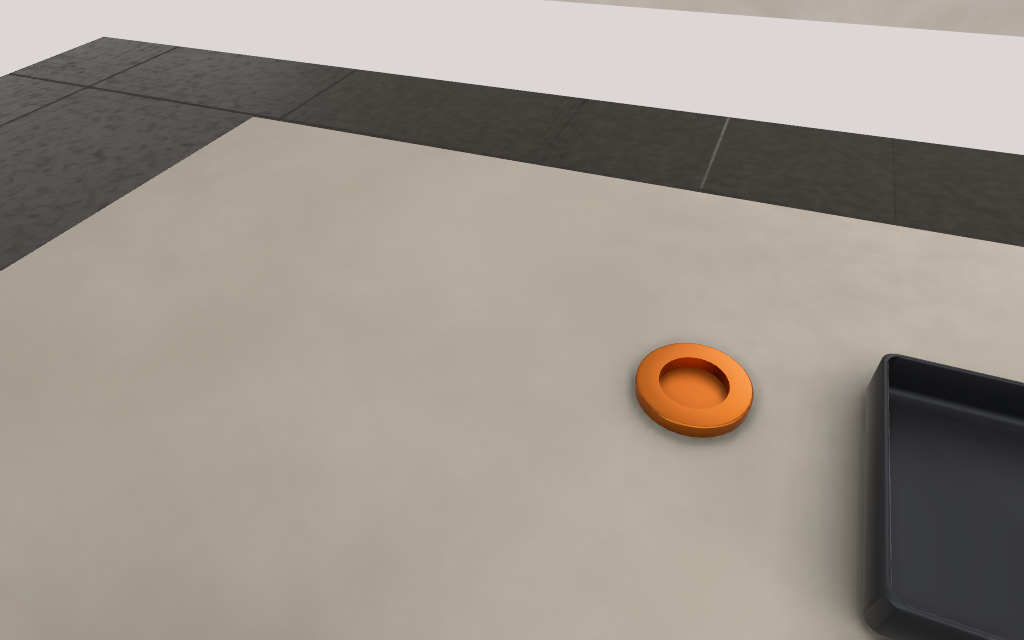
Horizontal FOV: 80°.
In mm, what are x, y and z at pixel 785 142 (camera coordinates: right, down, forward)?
(1030, -669, 2314)

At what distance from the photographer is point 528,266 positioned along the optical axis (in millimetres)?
549

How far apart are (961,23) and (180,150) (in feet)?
12.156

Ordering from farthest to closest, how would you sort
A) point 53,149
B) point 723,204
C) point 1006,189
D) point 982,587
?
1. point 53,149
2. point 1006,189
3. point 723,204
4. point 982,587

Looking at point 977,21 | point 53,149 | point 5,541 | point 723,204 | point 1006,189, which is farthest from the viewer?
point 977,21

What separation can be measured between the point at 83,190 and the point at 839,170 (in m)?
2.740

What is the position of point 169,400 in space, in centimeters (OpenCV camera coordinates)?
(-25.1, 5.9, 45.0)

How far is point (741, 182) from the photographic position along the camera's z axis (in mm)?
2118

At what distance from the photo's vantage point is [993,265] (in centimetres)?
52.1

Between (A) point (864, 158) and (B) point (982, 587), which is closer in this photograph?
(B) point (982, 587)

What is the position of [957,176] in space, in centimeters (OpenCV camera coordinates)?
(151.1, -48.7, 208.4)

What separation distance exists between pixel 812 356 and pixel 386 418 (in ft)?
1.028

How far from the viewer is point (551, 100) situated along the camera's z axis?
268.9cm

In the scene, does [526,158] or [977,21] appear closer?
[526,158]

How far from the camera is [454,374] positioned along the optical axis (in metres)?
0.457

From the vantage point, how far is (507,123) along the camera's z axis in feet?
8.334

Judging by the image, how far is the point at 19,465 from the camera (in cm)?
41.3

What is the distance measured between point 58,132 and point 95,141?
9.51 inches

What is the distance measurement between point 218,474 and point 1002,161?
2.661 metres

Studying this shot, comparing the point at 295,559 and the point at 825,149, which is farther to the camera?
the point at 825,149

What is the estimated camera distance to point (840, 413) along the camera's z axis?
0.414 meters

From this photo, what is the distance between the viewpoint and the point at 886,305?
0.491 metres

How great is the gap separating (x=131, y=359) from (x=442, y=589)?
321mm
